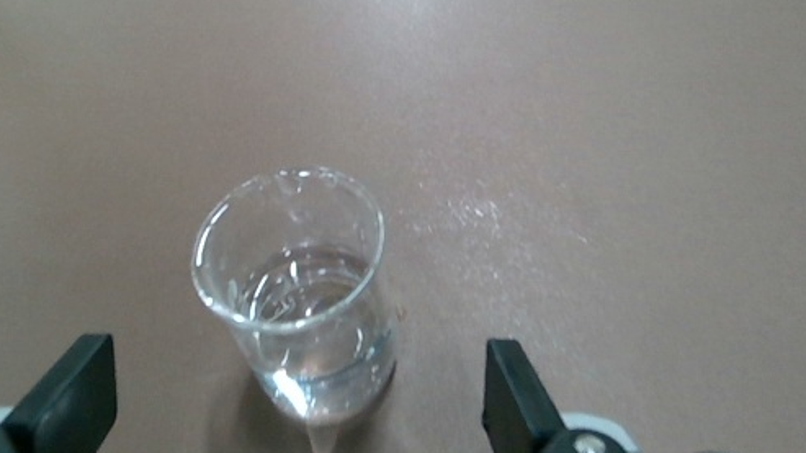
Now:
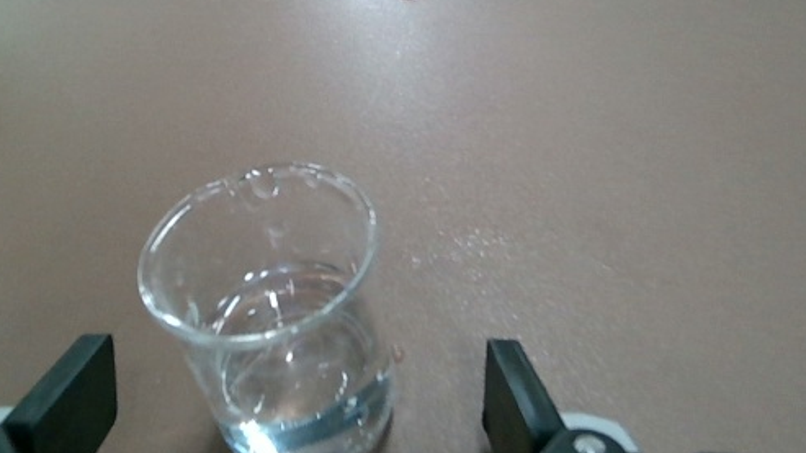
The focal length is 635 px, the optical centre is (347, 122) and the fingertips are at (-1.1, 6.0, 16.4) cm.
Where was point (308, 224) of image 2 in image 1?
[326, 213]
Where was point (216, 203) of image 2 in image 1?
[250, 199]
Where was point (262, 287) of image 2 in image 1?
[286, 257]
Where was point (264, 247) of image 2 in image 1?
[287, 230]
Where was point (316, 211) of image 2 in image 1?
[333, 204]
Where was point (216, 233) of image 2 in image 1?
[249, 220]
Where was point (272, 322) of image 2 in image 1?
[294, 293]
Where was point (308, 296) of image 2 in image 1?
[325, 265]
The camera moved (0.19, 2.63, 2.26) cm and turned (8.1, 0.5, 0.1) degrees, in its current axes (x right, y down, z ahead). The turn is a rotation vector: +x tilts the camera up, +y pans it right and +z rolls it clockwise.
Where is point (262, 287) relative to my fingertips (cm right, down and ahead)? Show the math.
Match in image 1: (286, 257)
Lens distortion: small
Corrected for the turn = (286, 257) rotated by (-8.1, -0.5, -0.1) degrees = (278, 355)
Parallax in y = 355 - 287 = 68 px
Pixels from centre = 355 - 122 = 233 px
Depth = (focal length * move down - pixels from centre * move ahead) / parallax = (635 * 2.63 - 233 * 2.26) / 68 = (1670.05 - 526.58) / 68 = 1143.47 / 68 = 16.8 cm
Right of the camera = (x - centre x) * depth / focal length = (262 - 347) * 16.8 / 635 = -2.2 cm
Down from the camera = (y - centre y) * depth / focal length = (287 - 122) * 16.8 / 635 = 4.4 cm
From the fingertips = (right, down, depth) - fingertips = (-2.2, 4.4, 16.8) - (-1.1, 6.0, 16.4) = (-1.1, -1.6, 0.4) cm
Between the fingers? maybe
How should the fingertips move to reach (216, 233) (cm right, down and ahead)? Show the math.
Match in image 1: (249, 220)
Lens distortion: small
Corrected for the turn = (249, 220) rotated by (-8.1, -0.5, -0.1) degrees = (240, 315)
Parallax in y = 315 - 233 = 82 px
Pixels from centre = 315 - 122 = 193 px
Depth = (focal length * move down - pixels from centre * move ahead) / parallax = (635 * 2.63 - 193 * 2.26) / 82 = (1670.05 - 436.18) / 82 = 1233.87 / 82 = 15.0 cm
Right of the camera = (x - centre x) * depth / focal length = (216 - 347) * 15.0 / 635 = -3.1 cm
Down from the camera = (y - centre y) * depth / focal length = (233 - 122) * 15.0 / 635 = 2.6 cm
From the fingertips = (right, down, depth) - fingertips = (-3.1, 2.6, 15.0) - (-1.1, 6.0, 16.4) = (-2.0, -3.4, -1.4) cm
Between the fingers? no
